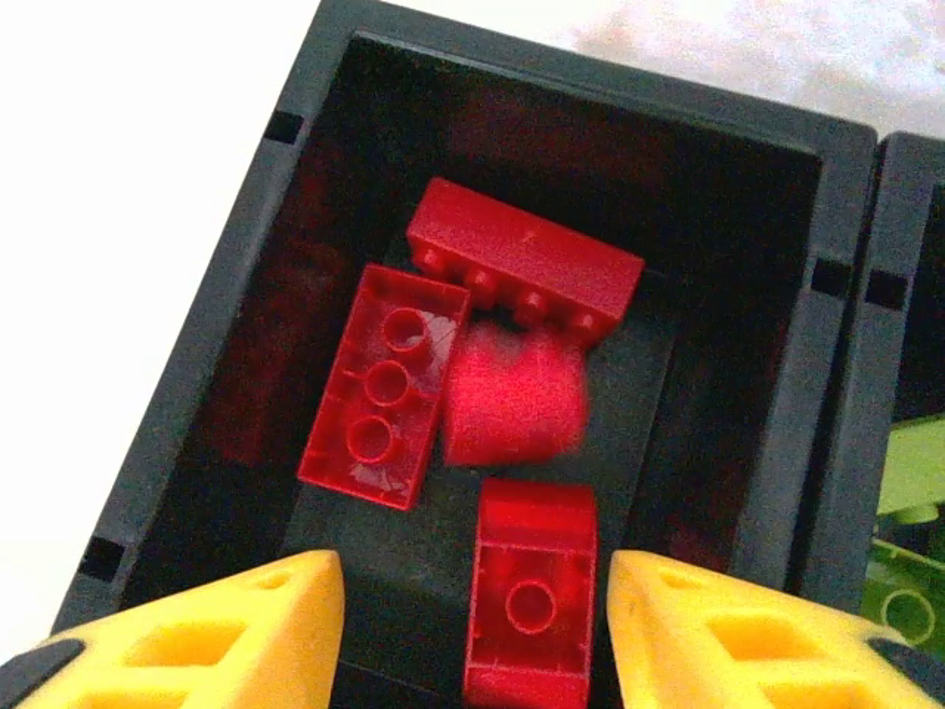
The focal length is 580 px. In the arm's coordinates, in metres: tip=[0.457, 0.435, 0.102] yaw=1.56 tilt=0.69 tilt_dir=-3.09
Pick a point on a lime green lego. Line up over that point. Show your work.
Lime green lego: pixel (904, 556)
Where the gripper would land: (486, 550)
Gap right in the image ~ 0.109 m
Gap up in the image ~ -0.002 m
Image right, in the arm's axes = (cos(yaw), sin(yaw)) = (cos(1.56), sin(1.56)) = (0.011, 1.000)
Image up, in the arm's axes = (-sin(yaw), cos(yaw)) = (-1.000, 0.011)
Move = gap right * image right + gap up * image up = 0.109 * (0.011, 1.000) + (-0.002) * (-1.000, 0.011) = (0.003, 0.109) m
Target = tip + move = (0.457, 0.435) + (0.003, 0.109) = (0.460, 0.544) m
Length of the move = sqrt(0.003**2 + 0.109**2) = 0.109 m
Already lined up (within 0.02 m)? 0.109 >= 0.02, so no
